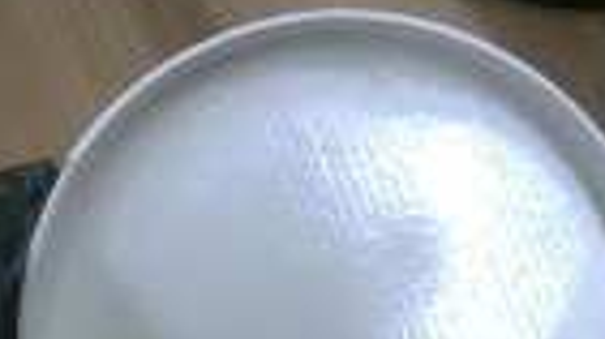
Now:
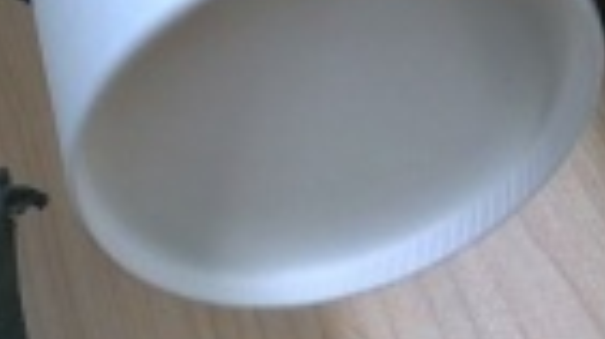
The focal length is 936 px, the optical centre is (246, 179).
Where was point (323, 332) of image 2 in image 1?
hidden
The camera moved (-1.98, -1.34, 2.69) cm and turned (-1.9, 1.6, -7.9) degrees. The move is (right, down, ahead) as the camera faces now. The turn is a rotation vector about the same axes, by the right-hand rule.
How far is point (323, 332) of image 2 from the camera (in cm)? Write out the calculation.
Match in image 1: hidden, so can't triangulate
Estimated depth ~ 19.1 cm
